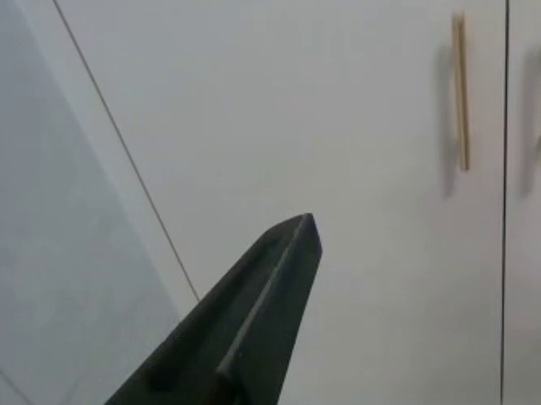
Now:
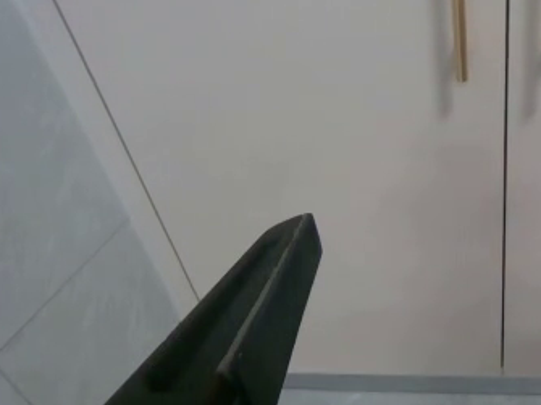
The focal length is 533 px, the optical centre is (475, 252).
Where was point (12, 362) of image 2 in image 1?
out of view
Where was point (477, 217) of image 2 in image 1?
[478, 276]
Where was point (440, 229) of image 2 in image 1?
[444, 286]
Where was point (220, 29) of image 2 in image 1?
[246, 120]
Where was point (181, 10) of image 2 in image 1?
[211, 104]
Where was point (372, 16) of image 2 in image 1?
[383, 110]
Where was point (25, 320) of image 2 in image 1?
[68, 380]
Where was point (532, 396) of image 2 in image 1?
out of view
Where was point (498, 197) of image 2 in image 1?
[497, 259]
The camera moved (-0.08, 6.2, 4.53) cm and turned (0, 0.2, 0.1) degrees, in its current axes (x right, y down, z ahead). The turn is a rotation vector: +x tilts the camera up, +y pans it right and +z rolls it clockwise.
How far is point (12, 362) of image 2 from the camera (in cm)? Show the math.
Same point in image 1: out of view, so can't triangulate
Estimated depth: about 43.7 cm
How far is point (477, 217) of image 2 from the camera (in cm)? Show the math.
Same point in image 1: (478, 276)
Lens distortion: small
With the camera's turn undone = (478, 276) rotated by (0, -0.2, -0.1) degrees = (476, 276)
Disparity in y = 276 - 217 = 59 px
Pixels from centre = 276 - 252 = 24 px
Depth = (focal length * move down - pixels from centre * move ahead) / disparity = (533 * 6.2 - 24 * 4.53) / 59 = (3304.6 - 108.72) / 59 = 3195.88 / 59 = 54.2 cm
